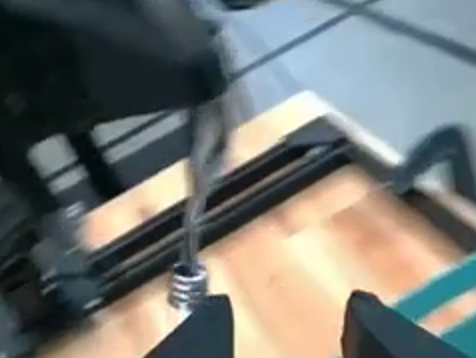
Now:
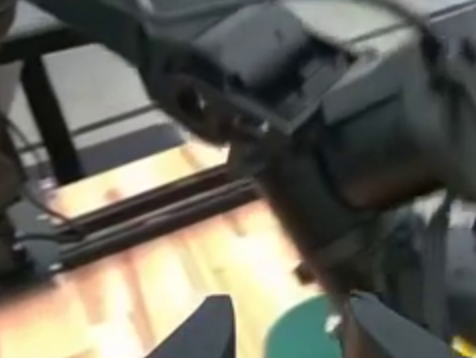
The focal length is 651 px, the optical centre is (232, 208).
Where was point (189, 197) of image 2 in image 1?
[229, 198]
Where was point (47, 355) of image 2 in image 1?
out of view
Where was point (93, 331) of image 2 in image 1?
out of view
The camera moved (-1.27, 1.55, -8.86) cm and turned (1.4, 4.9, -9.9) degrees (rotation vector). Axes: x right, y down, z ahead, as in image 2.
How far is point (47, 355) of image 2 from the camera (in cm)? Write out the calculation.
Same point in image 1: out of view, so can't triangulate
Depth by eye ≈ 65.0 cm
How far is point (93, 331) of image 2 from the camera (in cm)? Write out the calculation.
Same point in image 1: out of view, so can't triangulate
Depth by eye ≈ 66.7 cm
